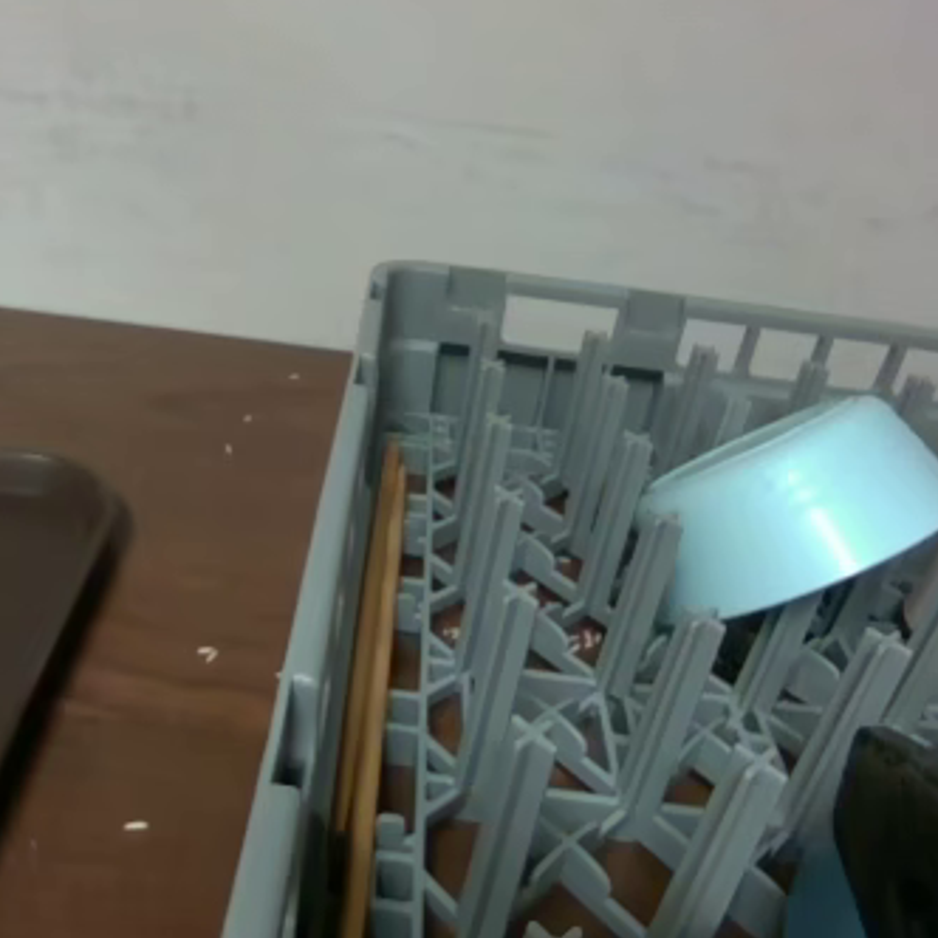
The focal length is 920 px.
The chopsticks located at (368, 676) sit 22.5 cm from the gripper's fingertips.
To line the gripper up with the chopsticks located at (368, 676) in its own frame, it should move 0.3 cm to the left and 12.4 cm down.
